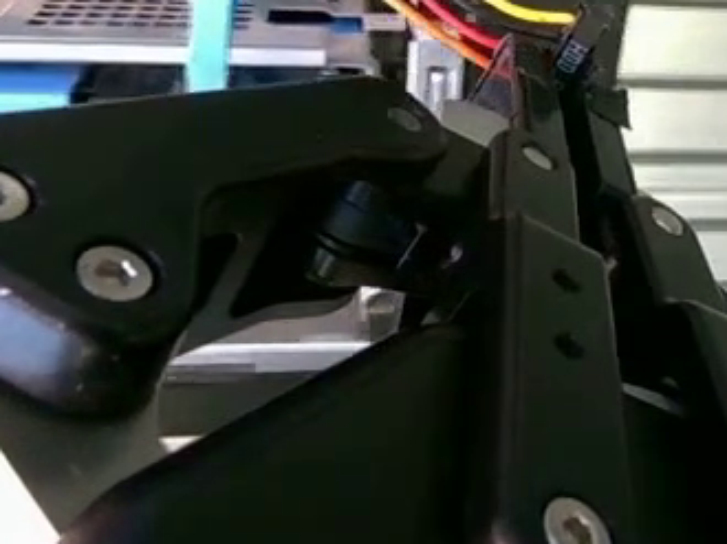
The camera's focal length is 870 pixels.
I'm trying to tell which is farther from the camera, the point at (492, 498) or the point at (532, 243).
It would be the point at (532, 243).
What is the direct line distance between the point at (239, 296) and the point at (435, 139)?
Close to 3.3 cm.
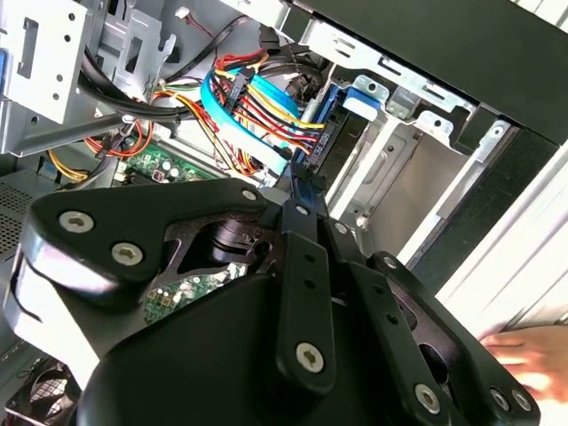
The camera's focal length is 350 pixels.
I'm trying to tell which is farther from the camera, the point at (36, 57) or the point at (439, 401).
It would be the point at (36, 57).
What is the direct line distance between the point at (236, 18) and the point at (461, 130)?
Close to 22.6 cm.
